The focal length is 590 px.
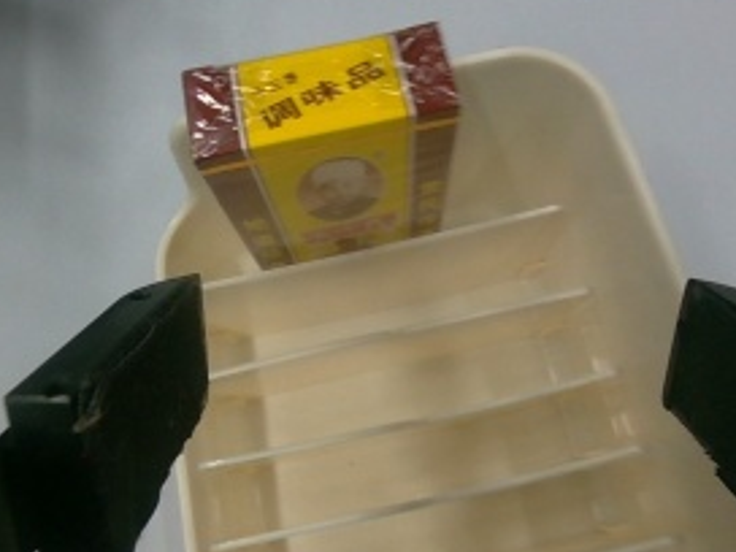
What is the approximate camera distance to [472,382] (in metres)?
0.23

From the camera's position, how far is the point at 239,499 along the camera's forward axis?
207 millimetres

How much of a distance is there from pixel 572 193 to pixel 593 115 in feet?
0.08

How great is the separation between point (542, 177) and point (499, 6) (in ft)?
0.48

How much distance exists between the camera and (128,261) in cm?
25.6

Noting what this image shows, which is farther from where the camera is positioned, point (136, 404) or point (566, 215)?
point (566, 215)

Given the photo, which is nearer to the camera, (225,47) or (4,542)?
(4,542)

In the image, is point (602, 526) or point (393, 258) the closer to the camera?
point (393, 258)

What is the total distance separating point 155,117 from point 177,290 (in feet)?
0.73

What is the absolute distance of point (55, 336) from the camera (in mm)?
246

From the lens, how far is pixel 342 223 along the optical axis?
165 mm

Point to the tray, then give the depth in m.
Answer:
(629, 190), 0.156 m

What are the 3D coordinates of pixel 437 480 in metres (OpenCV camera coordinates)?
(0.026, 0.077, 0.220)

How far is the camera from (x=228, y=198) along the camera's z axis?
14.0cm

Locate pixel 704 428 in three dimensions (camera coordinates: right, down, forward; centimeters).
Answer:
(4.9, 2.2, 8.4)

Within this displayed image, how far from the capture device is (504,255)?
0.20 meters

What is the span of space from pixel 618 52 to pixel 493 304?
14.8cm

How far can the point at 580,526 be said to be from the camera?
212 millimetres
